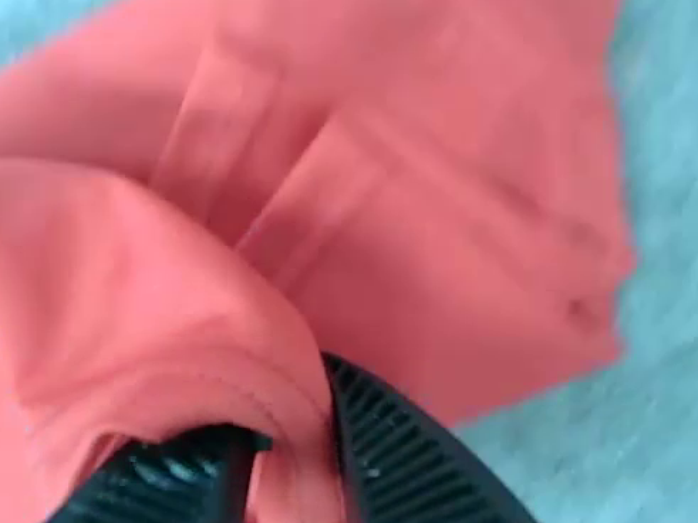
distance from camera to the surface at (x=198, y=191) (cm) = 15.2
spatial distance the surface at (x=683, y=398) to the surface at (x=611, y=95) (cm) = 8.9
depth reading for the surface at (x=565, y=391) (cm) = 18.7
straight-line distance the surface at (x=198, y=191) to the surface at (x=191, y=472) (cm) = 7.6
